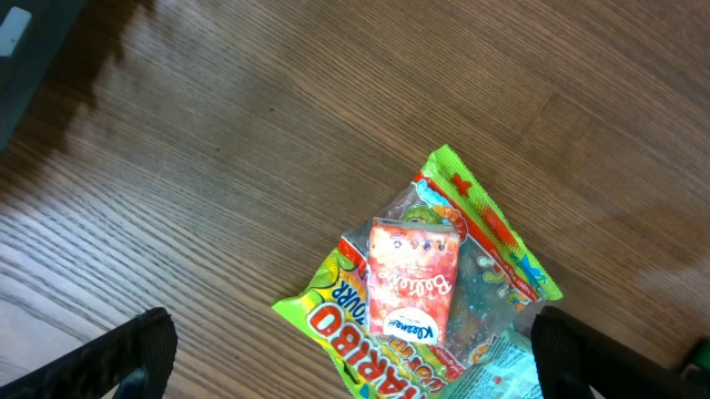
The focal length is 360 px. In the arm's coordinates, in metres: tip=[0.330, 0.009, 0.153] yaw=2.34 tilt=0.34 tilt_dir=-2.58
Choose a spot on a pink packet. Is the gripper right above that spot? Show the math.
Pink packet: pixel (413, 247)
Spot straight below the gripper: (338, 217)
Gap right in the image ≈ 0.042 m
Gap up in the image ≈ -0.009 m
Image right, in the arm's axes = (cos(yaw), sin(yaw)) = (cos(2.34), sin(2.34)) = (-0.696, 0.718)
Image up, in the arm's axes = (-sin(yaw), cos(yaw)) = (-0.718, -0.696)
Move = gap right · image right + gap up · image up = 0.042 · (-0.696, 0.718) + (-0.009) · (-0.718, -0.696) = (-0.023, 0.036) m
Target = tip + move = (0.330, 0.009) + (-0.023, 0.036) = (0.307, 0.045) m
Length of the move = √((-0.023)² + 0.036²) = 0.043 m
Lined up (within 0.02 m)? 0.043 ≥ 0.02, so no
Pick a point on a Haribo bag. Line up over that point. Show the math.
Haribo bag: pixel (391, 367)
Spot straight below the gripper: (338, 217)
Gap right in the image ≈ 0.036 m
Gap up in the image ≈ -0.103 m
Image right, in the arm's axes = (cos(yaw), sin(yaw)) = (cos(2.34), sin(2.34)) = (-0.696, 0.718)
Image up, in the arm's axes = (-sin(yaw), cos(yaw)) = (-0.718, -0.696)
Move = gap right · image right + gap up · image up = 0.036 · (-0.696, 0.718) + (-0.103) · (-0.718, -0.696) = (0.049, 0.098) m
Target = tip + move = (0.330, 0.009) + (0.049, 0.098) = (0.379, 0.107) m
Length of the move = √(0.049² + 0.098²) = 0.110 m
Lined up to begin with (within 0.02 m)? 0.110 ≥ 0.02, so no
